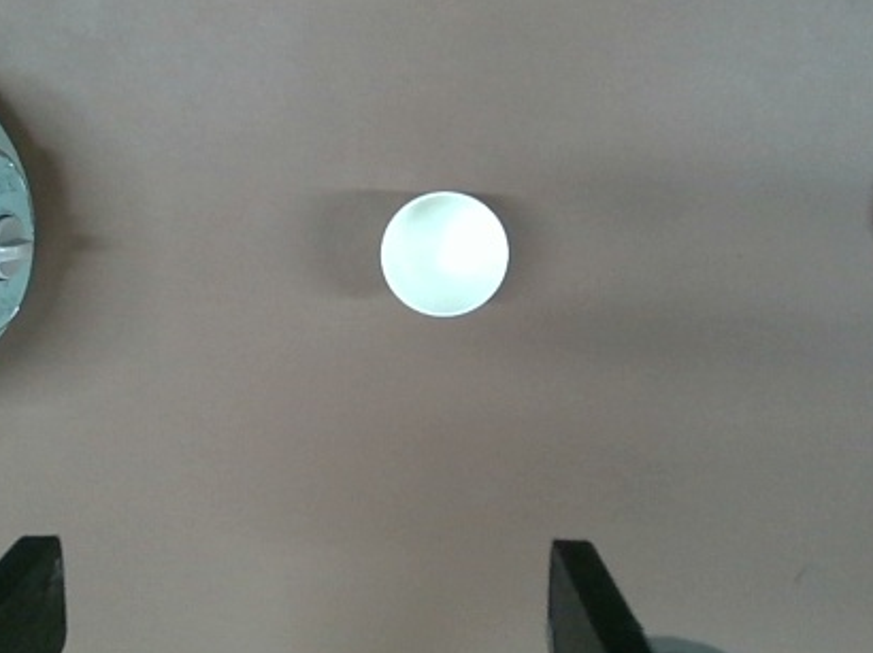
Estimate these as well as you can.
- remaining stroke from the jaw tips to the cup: 36.0cm
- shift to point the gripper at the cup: Right: 6.3cm / up: 4.7cm
